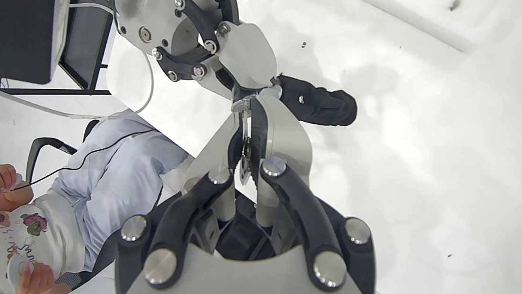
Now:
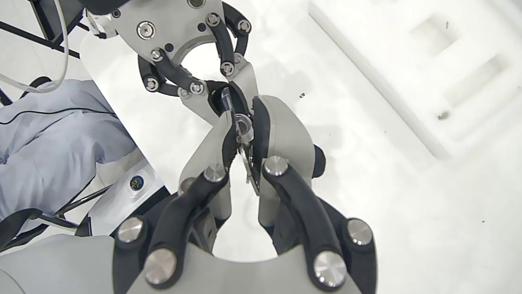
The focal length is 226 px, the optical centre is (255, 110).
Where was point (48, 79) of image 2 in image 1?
[97, 121]
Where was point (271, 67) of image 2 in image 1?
[266, 30]
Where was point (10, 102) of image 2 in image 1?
[75, 150]
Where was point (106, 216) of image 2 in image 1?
hidden
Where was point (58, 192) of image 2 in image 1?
[138, 207]
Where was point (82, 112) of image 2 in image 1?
[132, 137]
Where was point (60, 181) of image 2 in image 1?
[136, 199]
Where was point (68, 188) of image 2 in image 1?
[145, 202]
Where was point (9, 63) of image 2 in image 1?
[65, 122]
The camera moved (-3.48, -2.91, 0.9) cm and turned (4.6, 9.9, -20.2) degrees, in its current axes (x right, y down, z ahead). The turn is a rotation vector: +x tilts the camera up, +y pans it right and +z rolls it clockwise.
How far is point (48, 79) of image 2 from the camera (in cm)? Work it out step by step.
Match in image 1: (97, 121)
Lens distortion: too large to triangulate
Depth by eye ≈ 72.1 cm
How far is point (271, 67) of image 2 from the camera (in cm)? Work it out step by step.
Match in image 1: (266, 30)
Lens distortion: small
Corrected for the turn = (266, 30) rotated by (-4.6, -9.9, 20.2) degrees = (251, 52)
Disparity in x = 251 − 271 = -20 px
Pixels from centre = 251 − 255 = -4 px
Depth = (focal length × move right − pixels from centre × move ahead) ÷ disparity = (226 × (-3.48) − (-4) × 0.9) ÷ (-20) = (-786.48 − (-3.6)) ÷ (-20) = -782.88 ÷ (-20) = 39.1 cm
